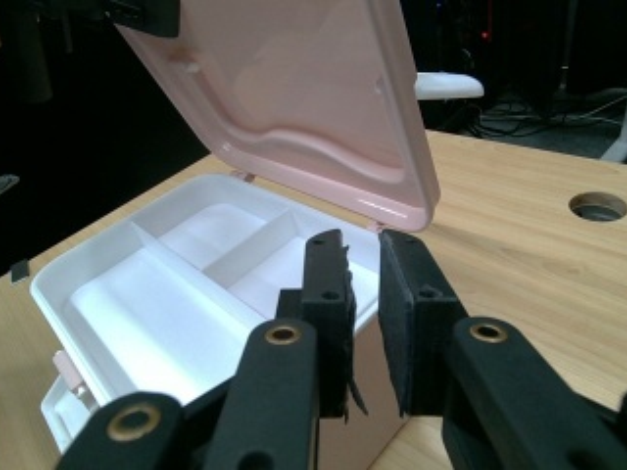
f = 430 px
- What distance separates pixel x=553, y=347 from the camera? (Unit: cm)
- Somewhere near 30.3 centimetres.
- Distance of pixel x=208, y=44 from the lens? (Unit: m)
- 0.266 metres from the camera.
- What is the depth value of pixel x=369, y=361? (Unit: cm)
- Roughly 22.0 centimetres.
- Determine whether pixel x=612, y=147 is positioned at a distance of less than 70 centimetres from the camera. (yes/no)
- no
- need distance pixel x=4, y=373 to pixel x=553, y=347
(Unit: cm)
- Best guess: 48.7 centimetres.
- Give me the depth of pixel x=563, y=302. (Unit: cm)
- Estimated at 33.2 centimetres.
